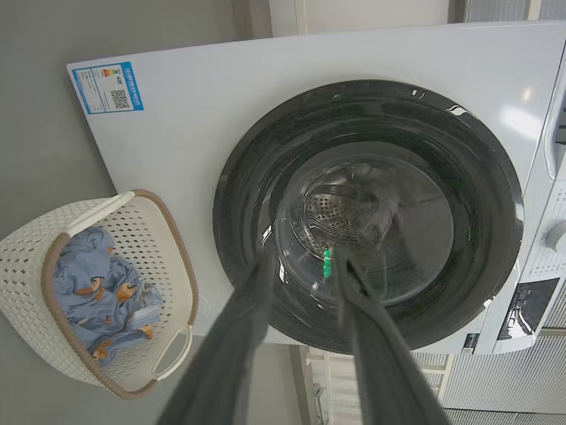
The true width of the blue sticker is 6.3 centimetres.
